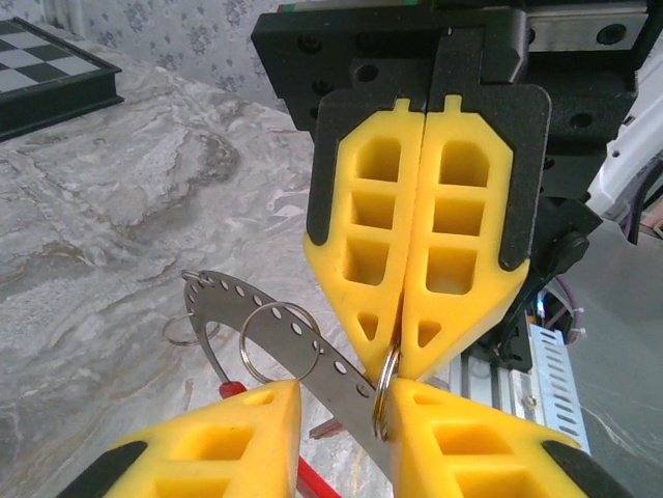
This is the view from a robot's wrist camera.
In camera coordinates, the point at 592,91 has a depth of 10.9 cm.
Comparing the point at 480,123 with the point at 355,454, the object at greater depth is the point at 355,454.
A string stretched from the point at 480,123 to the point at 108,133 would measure 50.9 cm.
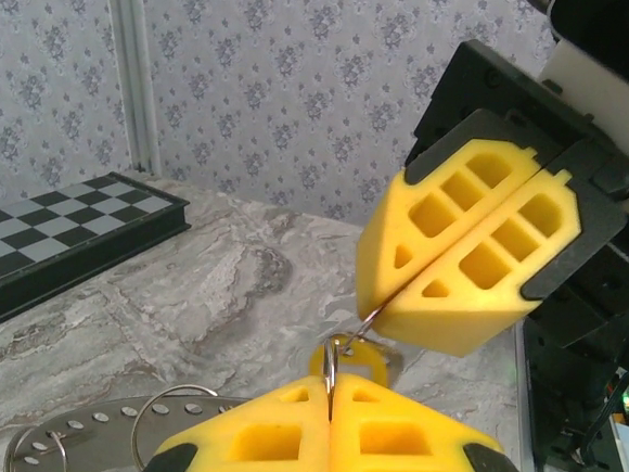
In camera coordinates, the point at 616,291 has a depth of 14.3 cm.
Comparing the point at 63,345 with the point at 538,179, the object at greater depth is the point at 63,345.
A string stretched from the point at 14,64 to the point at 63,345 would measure 44.5 cm.
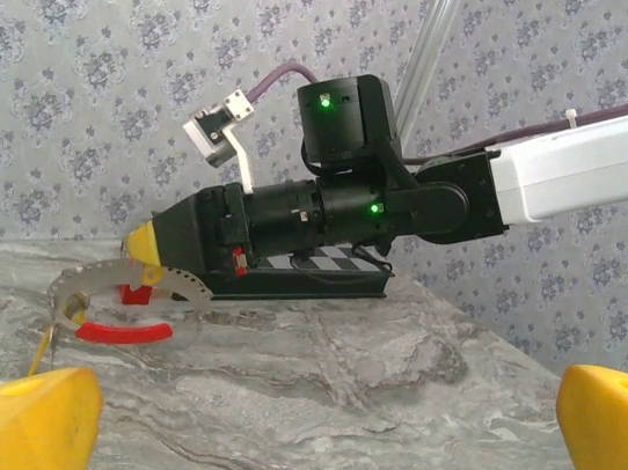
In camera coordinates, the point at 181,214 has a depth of 33.5 cm.
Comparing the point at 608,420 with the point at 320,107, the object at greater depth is the point at 320,107.
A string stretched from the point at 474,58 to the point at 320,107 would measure 67.2 cm.
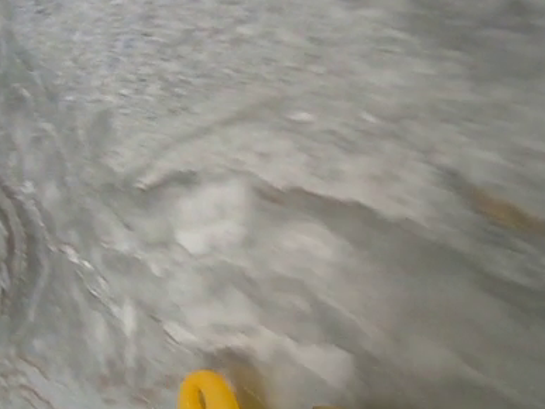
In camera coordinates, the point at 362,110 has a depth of 9.8 cm.
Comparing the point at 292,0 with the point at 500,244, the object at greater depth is the point at 292,0.
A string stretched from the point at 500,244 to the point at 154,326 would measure 8.3 cm.
